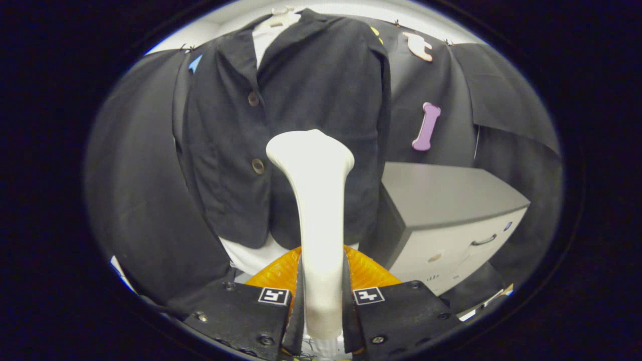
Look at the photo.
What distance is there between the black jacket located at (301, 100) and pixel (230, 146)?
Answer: 13.1 centimeters
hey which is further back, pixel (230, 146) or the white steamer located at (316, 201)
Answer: pixel (230, 146)
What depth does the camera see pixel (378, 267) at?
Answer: 9.1 centimeters
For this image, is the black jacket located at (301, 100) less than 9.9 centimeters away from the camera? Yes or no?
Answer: no
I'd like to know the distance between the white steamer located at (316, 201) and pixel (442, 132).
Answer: 79.7 centimeters
